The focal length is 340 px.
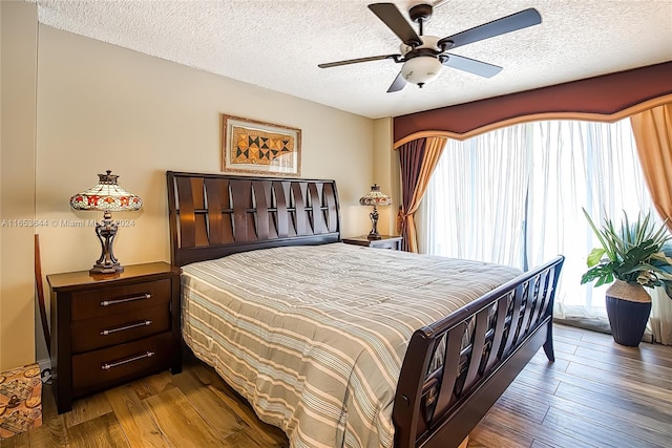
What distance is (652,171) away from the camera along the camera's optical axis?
3.10m

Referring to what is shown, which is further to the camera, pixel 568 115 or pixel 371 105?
pixel 371 105

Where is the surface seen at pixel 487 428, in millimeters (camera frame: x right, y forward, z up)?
(875, 1957, -1181)

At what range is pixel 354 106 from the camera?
438cm

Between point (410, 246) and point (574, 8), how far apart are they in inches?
125

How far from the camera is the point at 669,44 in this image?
8.67 ft

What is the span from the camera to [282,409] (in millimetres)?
1481

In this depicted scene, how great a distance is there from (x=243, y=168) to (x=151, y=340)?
181cm

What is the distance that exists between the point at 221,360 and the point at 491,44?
296cm

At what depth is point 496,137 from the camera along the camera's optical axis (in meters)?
4.07

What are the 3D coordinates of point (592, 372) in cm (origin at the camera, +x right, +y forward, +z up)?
(196, 260, -114)

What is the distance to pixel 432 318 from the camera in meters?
1.55

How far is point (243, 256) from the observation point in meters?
3.01

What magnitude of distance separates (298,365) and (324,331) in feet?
0.61

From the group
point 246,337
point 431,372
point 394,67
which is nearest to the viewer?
point 431,372

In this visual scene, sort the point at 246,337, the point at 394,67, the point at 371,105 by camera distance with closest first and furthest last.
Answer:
the point at 246,337 → the point at 394,67 → the point at 371,105

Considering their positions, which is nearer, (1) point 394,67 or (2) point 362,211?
(1) point 394,67

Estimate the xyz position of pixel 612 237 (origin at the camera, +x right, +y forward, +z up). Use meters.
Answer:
(2.57, 3.16, -0.13)

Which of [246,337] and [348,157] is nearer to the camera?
[246,337]

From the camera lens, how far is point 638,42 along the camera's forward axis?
102 inches

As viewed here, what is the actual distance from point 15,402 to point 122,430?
0.64 meters

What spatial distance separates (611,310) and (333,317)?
9.99 ft

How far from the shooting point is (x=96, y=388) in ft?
7.04
